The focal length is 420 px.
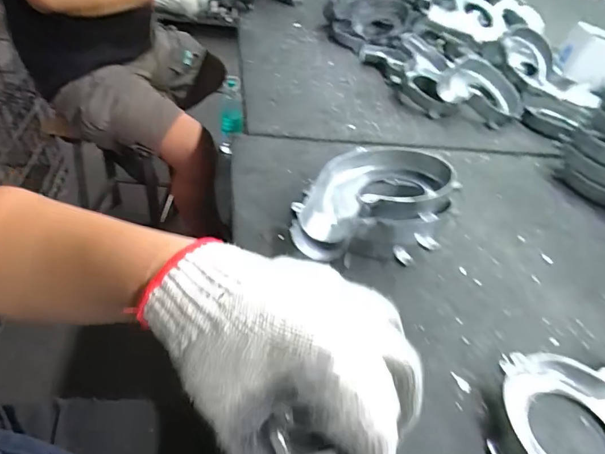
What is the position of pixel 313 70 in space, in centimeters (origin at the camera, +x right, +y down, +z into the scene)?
(2.1, -34.0, 94.2)

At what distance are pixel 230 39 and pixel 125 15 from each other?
1.798 meters

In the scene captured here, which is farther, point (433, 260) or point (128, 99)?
point (128, 99)

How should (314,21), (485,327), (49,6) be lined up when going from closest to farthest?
(485,327)
(49,6)
(314,21)

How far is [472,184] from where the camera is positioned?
0.690 m

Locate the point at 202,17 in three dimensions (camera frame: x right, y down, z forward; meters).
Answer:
(-0.596, -1.228, 2.516)

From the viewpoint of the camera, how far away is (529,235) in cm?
60.9

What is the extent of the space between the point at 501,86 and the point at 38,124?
4.105ft

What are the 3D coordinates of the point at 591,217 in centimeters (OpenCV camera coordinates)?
(44.2, -1.4, 67.8)

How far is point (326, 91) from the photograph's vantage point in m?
0.830

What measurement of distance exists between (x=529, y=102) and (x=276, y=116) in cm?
53.9

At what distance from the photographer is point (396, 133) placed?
2.461ft

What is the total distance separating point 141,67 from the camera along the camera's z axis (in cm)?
105.4

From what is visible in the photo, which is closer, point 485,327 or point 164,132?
point 485,327

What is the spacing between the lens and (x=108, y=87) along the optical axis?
930mm

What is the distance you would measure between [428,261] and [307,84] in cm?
47.1

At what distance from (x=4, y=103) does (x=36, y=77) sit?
0.402 meters

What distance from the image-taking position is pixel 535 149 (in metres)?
0.795

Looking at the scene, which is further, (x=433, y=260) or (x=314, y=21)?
(x=314, y=21)

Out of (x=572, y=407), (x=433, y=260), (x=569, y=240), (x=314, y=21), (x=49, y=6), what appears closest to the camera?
(x=572, y=407)

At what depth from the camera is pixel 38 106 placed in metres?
1.241

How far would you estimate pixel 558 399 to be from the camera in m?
0.404

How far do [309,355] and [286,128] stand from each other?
0.574 metres
